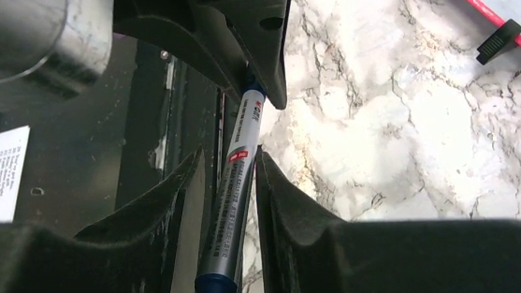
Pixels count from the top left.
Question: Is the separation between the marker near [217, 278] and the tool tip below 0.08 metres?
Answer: Yes.

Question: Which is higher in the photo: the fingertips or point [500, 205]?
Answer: The fingertips.

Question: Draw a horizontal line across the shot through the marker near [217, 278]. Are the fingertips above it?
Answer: Yes.

